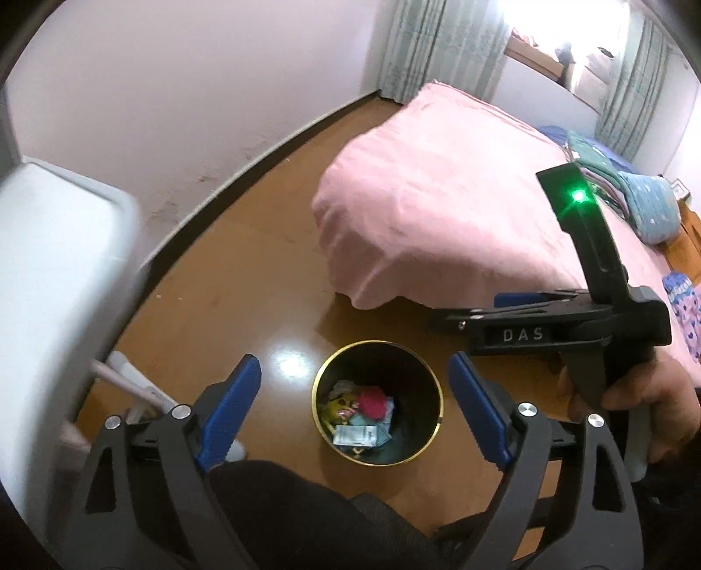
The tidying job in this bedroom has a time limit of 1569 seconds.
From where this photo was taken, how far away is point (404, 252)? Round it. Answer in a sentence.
I'd estimate 19 in.
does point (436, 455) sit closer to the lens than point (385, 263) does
nope
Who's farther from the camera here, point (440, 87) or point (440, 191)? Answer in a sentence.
It would be point (440, 87).
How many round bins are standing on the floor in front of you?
Just one.
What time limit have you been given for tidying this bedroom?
1569 seconds.
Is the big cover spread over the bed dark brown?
No, the big cover spread over the bed is pink.
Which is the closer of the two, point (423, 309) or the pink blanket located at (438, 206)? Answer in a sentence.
It looks like the pink blanket located at (438, 206) is nearer.
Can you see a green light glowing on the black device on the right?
Yes, it's lit green.
